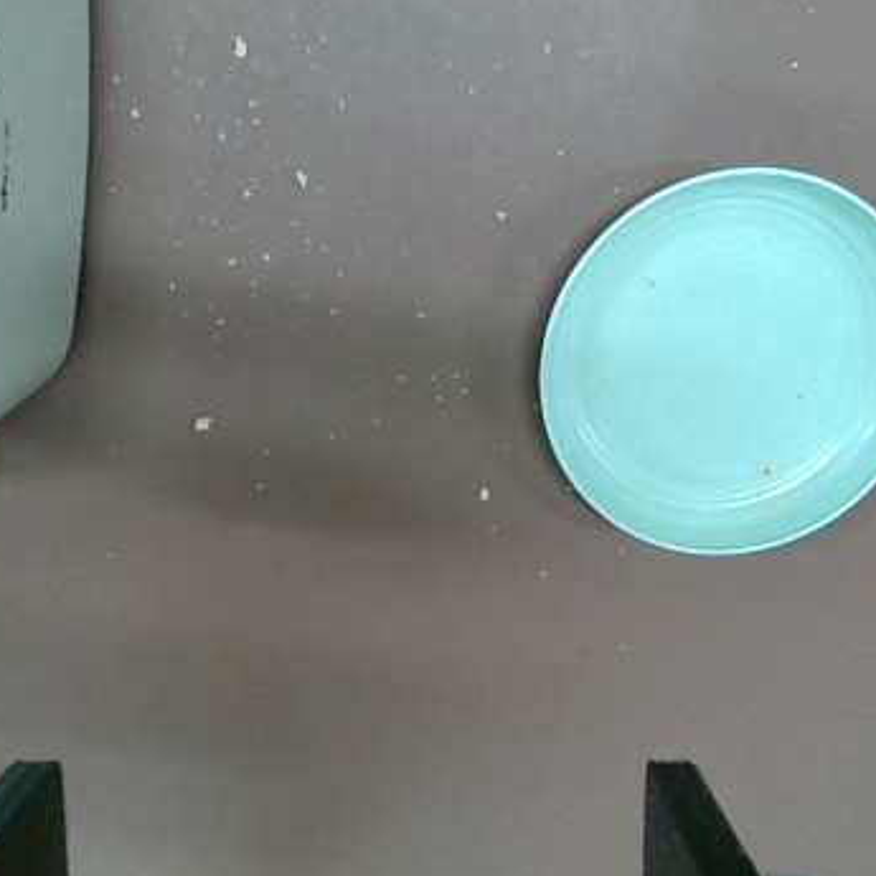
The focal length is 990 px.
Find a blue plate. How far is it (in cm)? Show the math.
Pixel: (742, 336)
Edge pixels: (737, 171), (737, 552)
Size in pixels = 552 - 171 = 381 px
True size ~ 19.9 cm
Distance = focal length * true size / size in pixels = 990 * 19.9 / 381 = 51.7 cm
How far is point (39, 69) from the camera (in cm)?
37.4
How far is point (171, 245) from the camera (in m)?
0.480
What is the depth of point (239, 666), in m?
0.549
